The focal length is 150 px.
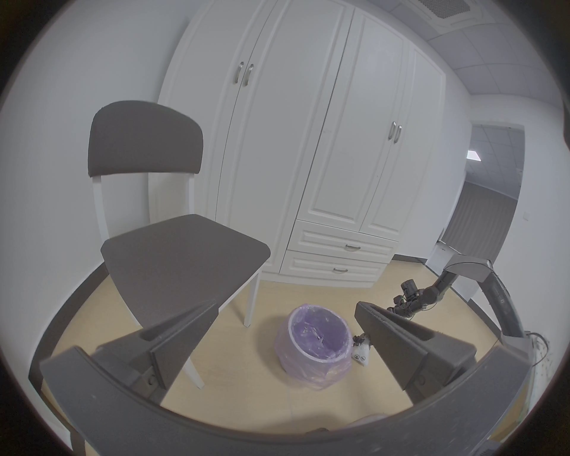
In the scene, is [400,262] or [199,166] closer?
[199,166]

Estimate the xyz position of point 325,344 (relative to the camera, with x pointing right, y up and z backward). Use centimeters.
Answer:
(15.5, -44.5, -49.4)

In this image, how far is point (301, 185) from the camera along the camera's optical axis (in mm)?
717

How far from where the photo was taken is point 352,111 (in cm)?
58.3

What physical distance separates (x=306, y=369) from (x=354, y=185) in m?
0.81

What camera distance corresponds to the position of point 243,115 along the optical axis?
1.831 ft

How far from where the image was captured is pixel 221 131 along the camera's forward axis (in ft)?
1.88

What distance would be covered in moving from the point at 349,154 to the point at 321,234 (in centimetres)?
44.0

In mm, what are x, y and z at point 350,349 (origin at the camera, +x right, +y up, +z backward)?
(212, -389, -393)

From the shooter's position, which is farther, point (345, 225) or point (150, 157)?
point (345, 225)

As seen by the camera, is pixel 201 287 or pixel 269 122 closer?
pixel 201 287

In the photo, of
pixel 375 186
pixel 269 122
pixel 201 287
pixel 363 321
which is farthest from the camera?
pixel 375 186

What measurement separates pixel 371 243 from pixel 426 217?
1.39 meters

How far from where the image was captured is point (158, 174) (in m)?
0.60

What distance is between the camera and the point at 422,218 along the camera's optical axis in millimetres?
1516

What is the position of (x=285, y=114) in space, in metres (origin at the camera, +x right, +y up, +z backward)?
(0.002, 0.498, -0.573)

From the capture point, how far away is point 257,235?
0.81m

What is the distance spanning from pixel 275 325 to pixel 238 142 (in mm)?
863

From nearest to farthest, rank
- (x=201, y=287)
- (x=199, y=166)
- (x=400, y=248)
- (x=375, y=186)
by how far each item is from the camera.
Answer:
(x=201, y=287) → (x=199, y=166) → (x=375, y=186) → (x=400, y=248)

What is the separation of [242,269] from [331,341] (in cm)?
45.0

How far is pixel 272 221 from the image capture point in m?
0.78

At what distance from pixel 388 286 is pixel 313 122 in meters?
1.44

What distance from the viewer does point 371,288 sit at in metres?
1.12
